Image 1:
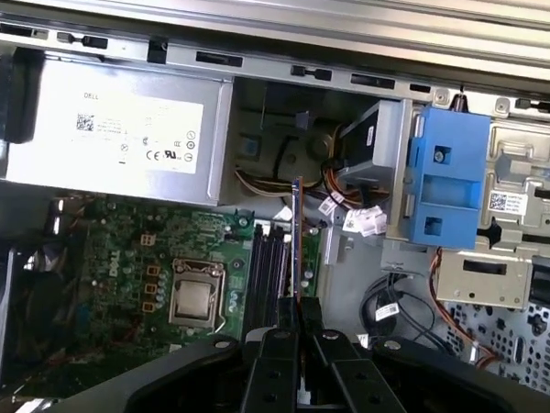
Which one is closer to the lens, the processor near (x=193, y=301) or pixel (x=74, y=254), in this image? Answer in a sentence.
That's pixel (x=74, y=254).
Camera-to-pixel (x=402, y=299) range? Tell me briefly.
Looks like 15.3 inches.
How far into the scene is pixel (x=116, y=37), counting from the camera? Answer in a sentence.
Pixel (x=116, y=37) sits about 8.2 inches away.
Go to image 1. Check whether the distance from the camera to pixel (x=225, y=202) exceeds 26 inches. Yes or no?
no
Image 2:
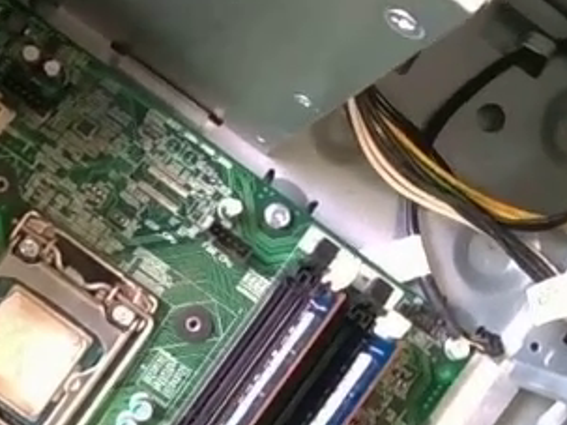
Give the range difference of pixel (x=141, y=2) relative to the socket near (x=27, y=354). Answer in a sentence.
I'd say -1.3 inches.
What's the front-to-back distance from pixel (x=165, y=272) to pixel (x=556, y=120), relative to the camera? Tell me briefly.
Around 1.5 inches, I think.
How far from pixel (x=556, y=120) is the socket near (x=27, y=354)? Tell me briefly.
Straight line: 7.6 inches.
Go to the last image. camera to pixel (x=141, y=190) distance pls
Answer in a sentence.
The depth is 9.1 inches.
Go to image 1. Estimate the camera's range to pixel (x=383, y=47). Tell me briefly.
Looks like 8.4 inches.
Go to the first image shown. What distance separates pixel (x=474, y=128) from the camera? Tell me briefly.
Approximately 8.6 inches.
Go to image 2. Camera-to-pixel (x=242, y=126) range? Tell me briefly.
About 9.1 inches.
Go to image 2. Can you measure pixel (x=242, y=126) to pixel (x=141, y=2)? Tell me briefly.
Looks like 2.3 inches.
